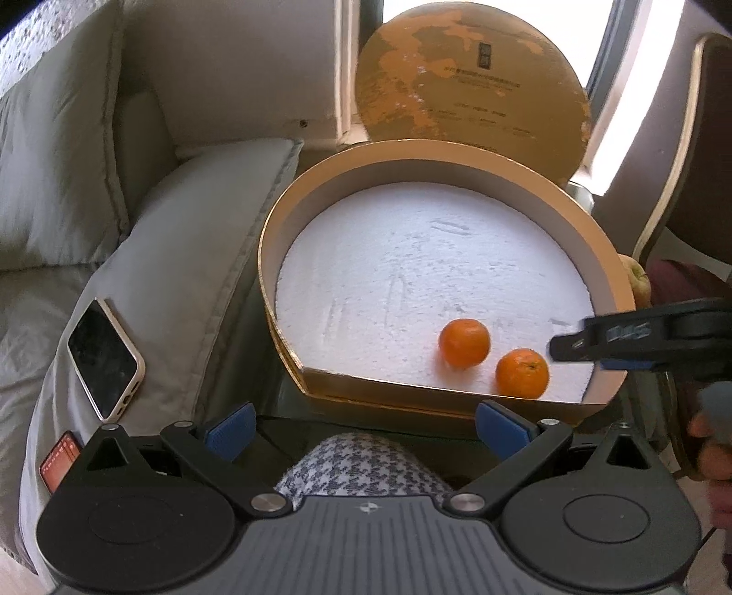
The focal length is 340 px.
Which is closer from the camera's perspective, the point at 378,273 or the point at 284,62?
the point at 378,273

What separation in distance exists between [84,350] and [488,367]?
1.499 feet

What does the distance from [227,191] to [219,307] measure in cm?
20.2

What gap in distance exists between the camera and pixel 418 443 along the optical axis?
0.29 meters

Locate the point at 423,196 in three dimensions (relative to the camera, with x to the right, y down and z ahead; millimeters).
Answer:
(68, -171, 440)

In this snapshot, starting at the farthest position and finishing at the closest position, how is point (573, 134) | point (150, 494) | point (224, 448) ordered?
point (573, 134) → point (224, 448) → point (150, 494)

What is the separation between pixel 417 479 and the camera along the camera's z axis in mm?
227

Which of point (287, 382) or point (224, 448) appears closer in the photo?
point (224, 448)

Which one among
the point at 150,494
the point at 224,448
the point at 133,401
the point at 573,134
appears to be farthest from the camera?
the point at 573,134

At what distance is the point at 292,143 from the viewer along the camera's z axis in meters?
0.50

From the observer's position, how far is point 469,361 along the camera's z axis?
0.942 feet

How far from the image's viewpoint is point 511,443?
10.7 centimetres

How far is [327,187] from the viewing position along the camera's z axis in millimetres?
397

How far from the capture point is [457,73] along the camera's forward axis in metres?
0.41

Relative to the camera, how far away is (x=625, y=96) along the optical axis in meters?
0.43

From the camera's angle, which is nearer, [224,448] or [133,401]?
[224,448]

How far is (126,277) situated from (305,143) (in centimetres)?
39.1

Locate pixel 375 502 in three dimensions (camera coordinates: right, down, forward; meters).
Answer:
(0.000, 0.035, 0.061)

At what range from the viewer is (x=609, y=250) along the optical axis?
12.59 inches

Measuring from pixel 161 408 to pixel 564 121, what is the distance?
0.66 meters

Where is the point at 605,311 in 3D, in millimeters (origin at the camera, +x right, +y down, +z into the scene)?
(263, -12, 326)

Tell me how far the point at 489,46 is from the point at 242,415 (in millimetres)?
590

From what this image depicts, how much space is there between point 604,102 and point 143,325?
0.89 metres
